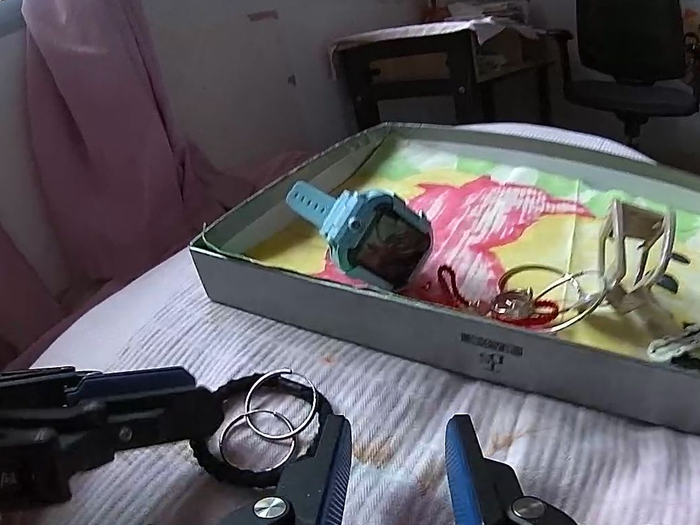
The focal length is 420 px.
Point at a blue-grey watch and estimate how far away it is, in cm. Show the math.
Location: (380, 240)
Endpoints: (333, 259), (382, 191)
Size in pixels = sqrt((382 - 333)**2 + (259 - 191)**2) = 84 px
Physical size ~ 3.8 cm
Distance = focal length * physical size / size in pixels = 420 * 3.8 / 84 = 19.0 cm
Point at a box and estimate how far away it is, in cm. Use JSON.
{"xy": [471, 345], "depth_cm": 15.7}
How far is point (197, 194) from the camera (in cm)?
66.6
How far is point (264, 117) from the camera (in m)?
0.85
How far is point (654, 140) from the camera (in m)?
1.57
